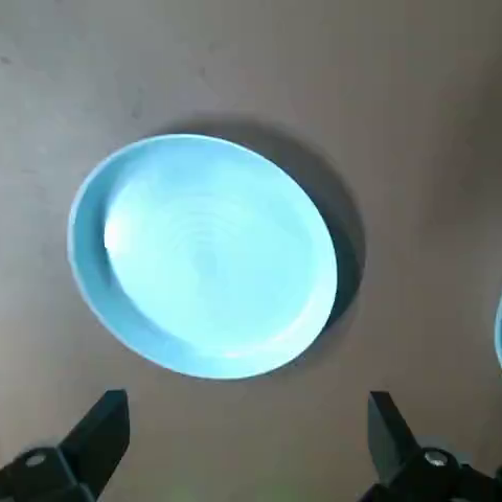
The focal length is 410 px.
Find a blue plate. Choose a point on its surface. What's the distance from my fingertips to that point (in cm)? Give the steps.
Where the fingertips would meet: pixel (251, 394), depth ≈ 15.6 cm
Blue plate: pixel (203, 260), depth ≈ 29.8 cm
Forward = object depth - fingertip depth = 29.8 - 15.6 = 14.2 cm
Right of the fingertips ≈ -4.3 cm
Down from the fingertips ≈ -4.9 cm
Distance = √(forward² + right² + down²) = √(14.2² + (-4.3)² + (-4.9)²) = 15.6 cm
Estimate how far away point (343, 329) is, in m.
0.31
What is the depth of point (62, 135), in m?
0.27
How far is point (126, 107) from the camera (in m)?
0.26
